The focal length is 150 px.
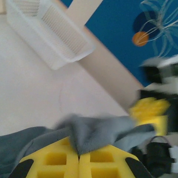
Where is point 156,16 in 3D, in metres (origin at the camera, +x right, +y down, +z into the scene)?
(0.259, -0.279, 0.577)

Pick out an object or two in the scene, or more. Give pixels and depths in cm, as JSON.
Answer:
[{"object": "basket", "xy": [66, 41], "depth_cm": 69.7}, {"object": "t-shirt", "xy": [99, 131], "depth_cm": 8.3}]

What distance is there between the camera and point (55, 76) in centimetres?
54.7

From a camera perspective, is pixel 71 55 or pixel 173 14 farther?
pixel 71 55

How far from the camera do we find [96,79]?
78.5 centimetres

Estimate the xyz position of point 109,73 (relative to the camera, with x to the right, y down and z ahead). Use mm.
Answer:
(101, -79, 746)

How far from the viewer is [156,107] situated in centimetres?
24.7

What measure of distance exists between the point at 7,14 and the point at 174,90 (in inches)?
22.58

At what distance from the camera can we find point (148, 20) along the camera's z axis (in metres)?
0.592

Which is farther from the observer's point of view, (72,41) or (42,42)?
(72,41)

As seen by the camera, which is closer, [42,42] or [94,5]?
[42,42]

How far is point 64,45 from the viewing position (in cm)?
69.5

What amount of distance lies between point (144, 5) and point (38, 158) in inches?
26.20

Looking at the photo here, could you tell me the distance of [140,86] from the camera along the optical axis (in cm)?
72.1

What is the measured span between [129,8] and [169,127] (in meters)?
0.522

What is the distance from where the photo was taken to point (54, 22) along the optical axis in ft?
2.244

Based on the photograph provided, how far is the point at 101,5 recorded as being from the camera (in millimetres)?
625

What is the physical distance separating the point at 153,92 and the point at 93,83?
42.2 centimetres
